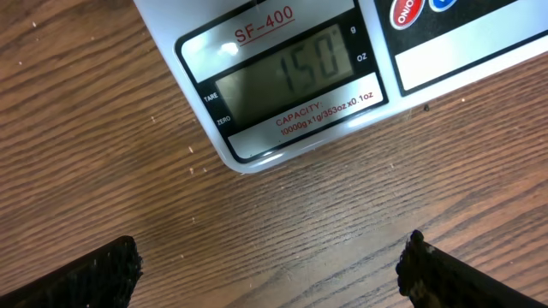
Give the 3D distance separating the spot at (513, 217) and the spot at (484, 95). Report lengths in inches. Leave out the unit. 2.7
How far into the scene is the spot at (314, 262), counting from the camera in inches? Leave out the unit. 6.0
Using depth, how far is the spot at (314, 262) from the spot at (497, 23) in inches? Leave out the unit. 5.3
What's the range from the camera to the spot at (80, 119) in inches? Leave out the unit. 5.3
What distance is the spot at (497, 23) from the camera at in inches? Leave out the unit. 4.1
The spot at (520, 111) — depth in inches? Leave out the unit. 5.0
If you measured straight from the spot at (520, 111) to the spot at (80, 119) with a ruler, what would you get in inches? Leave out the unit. 8.2
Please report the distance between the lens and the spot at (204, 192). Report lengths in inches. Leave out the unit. 5.6
